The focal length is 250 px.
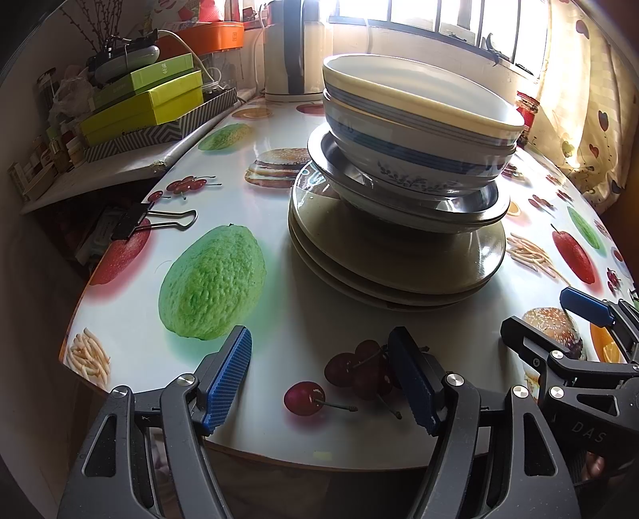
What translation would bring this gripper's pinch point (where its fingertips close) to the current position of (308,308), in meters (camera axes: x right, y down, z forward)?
(-0.005, -0.013, 0.004)

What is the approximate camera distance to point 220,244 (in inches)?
6.49

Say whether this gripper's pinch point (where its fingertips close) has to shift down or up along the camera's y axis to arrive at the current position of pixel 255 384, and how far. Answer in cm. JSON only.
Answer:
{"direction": "down", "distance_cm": 2.2}

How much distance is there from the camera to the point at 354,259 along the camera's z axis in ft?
0.378

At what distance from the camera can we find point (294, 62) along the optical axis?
29.3cm

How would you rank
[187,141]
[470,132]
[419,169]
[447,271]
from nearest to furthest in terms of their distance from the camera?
[470,132]
[419,169]
[447,271]
[187,141]

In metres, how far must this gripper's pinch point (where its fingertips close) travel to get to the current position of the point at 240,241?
0.084

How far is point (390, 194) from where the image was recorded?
112 mm

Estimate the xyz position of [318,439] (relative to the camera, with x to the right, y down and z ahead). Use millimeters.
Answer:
(0, 78, 92)

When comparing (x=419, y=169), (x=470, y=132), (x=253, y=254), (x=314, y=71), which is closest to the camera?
(x=470, y=132)

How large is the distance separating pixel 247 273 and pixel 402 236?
3.71 inches

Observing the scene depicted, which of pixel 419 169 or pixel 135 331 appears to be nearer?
pixel 419 169

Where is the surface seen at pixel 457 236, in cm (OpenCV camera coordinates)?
(8.3, -1.9, 12.9)

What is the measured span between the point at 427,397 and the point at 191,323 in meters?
0.125

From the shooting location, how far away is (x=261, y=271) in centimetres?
15.0

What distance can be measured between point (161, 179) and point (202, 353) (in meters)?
0.218

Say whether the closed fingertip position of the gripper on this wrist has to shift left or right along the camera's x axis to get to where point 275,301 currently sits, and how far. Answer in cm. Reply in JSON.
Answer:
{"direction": "left", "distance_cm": 2.4}

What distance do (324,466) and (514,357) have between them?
4.99 inches

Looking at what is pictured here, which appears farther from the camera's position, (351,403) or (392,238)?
(392,238)

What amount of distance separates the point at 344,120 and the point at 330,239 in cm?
5.9

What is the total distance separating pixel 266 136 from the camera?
278mm

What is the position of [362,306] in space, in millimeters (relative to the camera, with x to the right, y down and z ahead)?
(25, 21, 135)

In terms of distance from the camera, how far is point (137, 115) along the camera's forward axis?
264 mm

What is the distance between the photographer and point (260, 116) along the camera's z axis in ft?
1.093

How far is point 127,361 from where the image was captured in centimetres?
10.8

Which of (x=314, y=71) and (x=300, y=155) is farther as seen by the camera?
(x=314, y=71)

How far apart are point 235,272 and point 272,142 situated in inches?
7.60
